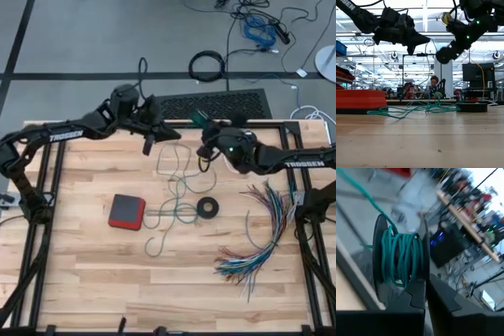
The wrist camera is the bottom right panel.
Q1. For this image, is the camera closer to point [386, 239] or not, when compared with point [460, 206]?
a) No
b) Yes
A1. b

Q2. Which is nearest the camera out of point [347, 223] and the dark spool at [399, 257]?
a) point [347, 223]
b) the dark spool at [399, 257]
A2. b

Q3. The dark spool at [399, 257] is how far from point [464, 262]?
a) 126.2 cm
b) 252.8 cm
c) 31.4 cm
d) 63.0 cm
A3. b

